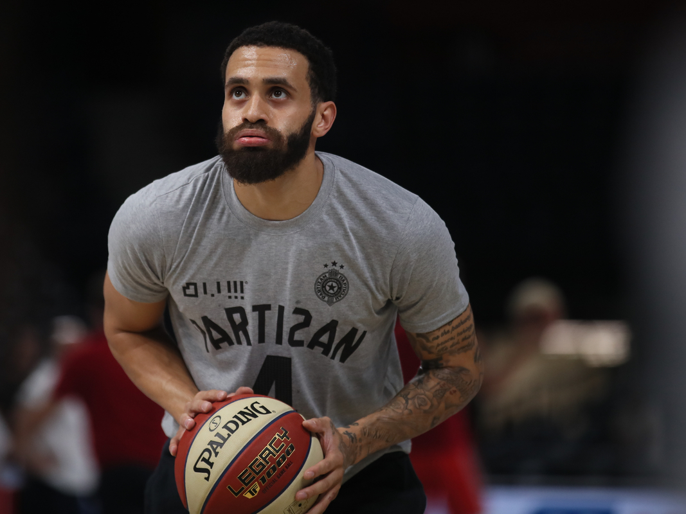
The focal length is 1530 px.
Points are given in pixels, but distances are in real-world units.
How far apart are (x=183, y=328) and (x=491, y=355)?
44.1 ft

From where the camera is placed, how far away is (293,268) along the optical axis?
394 centimetres

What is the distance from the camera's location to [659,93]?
51.9 ft

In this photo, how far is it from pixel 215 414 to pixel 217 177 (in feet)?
2.59

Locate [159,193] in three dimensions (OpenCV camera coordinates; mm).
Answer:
(-493, -170, 4097)

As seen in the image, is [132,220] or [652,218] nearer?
[132,220]

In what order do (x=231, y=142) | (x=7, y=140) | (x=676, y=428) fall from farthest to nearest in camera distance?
(x=7, y=140) > (x=676, y=428) > (x=231, y=142)

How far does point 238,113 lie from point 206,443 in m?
0.84

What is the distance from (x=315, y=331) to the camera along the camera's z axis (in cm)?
400

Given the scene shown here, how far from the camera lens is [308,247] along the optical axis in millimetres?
3939

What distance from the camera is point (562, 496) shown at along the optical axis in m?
9.85

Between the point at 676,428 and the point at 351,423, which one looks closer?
the point at 351,423

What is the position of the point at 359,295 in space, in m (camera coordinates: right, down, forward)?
(0.04, 0.10, 3.94)

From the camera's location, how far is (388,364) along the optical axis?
176 inches

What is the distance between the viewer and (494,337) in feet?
58.4

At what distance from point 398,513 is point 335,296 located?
655 millimetres

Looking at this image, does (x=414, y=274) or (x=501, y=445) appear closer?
(x=414, y=274)

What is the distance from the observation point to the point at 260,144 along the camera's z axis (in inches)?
148

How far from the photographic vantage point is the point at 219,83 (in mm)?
17894

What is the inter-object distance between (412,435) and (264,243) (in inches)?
26.1

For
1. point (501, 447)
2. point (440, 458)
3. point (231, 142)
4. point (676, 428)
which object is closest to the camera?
point (231, 142)

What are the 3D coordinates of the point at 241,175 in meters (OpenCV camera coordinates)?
(-0.25, -0.21, 3.82)

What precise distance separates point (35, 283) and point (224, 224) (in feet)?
43.8
